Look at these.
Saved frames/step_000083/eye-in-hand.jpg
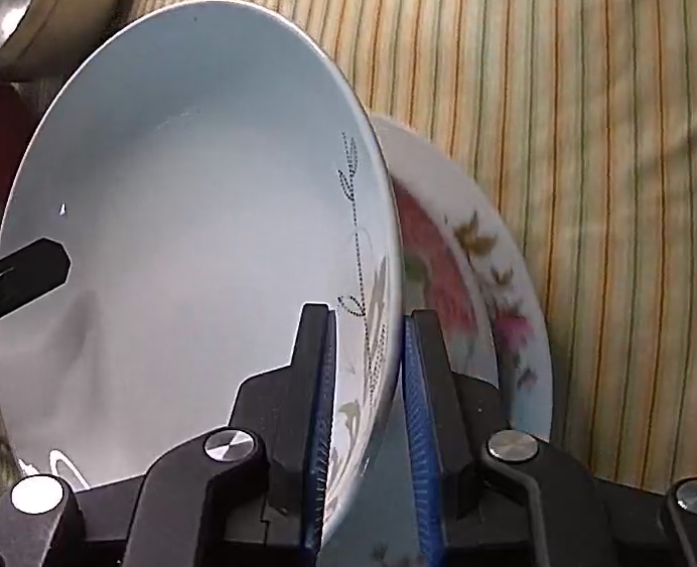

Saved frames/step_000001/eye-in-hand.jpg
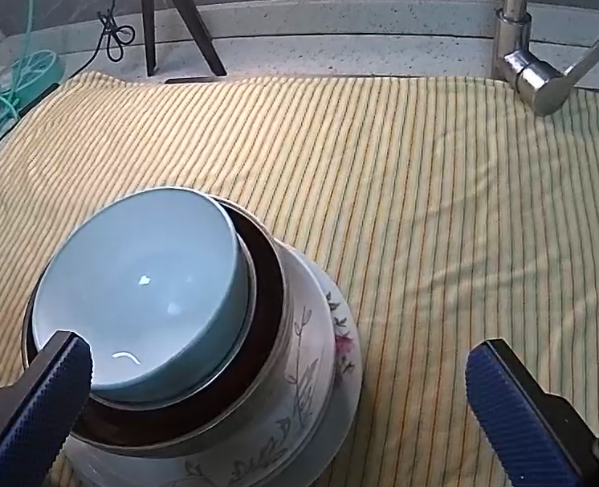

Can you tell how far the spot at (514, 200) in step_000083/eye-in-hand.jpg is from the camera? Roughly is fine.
8 inches
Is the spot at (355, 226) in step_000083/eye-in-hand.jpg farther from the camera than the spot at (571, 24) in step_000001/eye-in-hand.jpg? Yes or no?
no
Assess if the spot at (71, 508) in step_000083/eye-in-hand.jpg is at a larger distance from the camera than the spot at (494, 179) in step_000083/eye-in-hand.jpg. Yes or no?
no
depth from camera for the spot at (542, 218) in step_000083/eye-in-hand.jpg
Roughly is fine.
8 inches
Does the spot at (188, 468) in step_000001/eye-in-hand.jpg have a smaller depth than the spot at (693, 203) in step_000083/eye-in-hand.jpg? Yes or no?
no
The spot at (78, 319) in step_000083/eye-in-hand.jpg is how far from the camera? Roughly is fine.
9 inches
